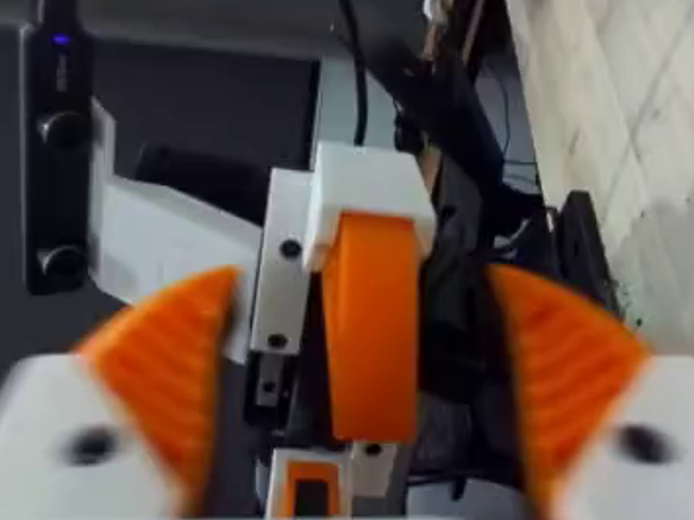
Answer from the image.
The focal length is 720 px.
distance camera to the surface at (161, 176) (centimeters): 33.6
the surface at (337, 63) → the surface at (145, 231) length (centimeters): 330.0
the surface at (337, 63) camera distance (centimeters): 346.8
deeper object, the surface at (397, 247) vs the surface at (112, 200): surface at (112, 200)
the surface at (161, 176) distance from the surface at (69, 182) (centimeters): 4.2
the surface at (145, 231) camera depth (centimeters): 30.8
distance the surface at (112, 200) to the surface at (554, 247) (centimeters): 30.9
